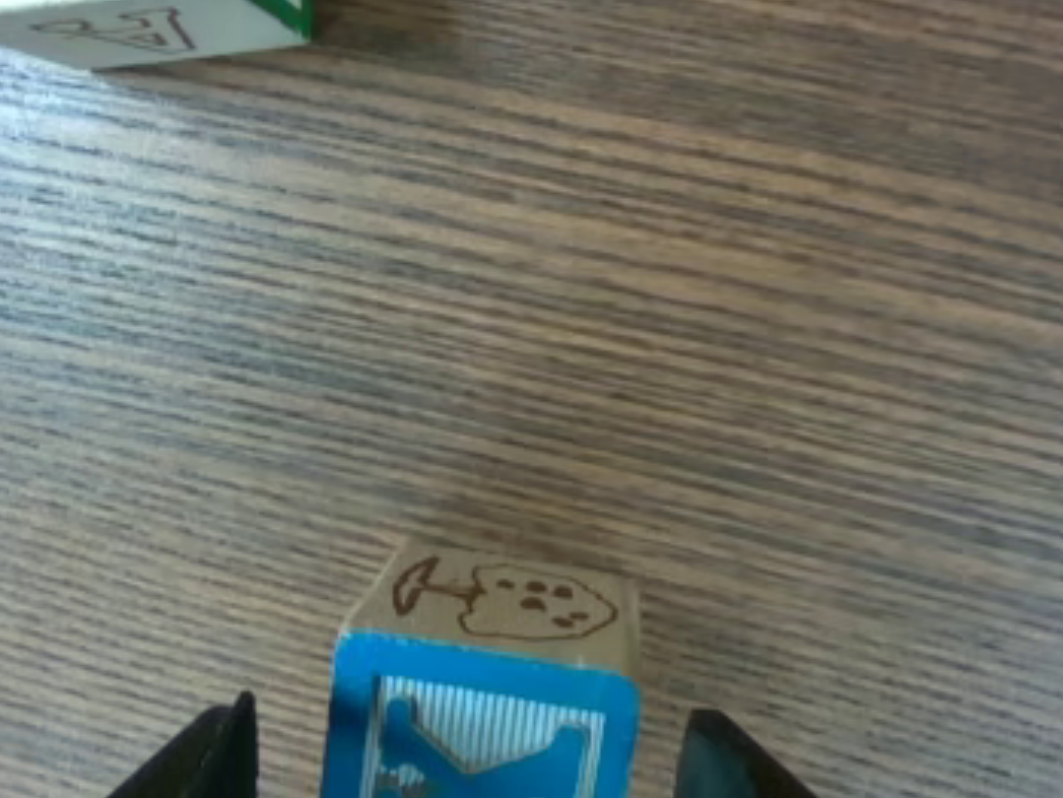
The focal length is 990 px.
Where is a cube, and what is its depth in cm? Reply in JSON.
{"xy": [485, 656], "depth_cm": 8.4}
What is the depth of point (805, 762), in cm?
12.3
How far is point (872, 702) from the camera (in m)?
0.121
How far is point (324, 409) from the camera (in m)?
0.125
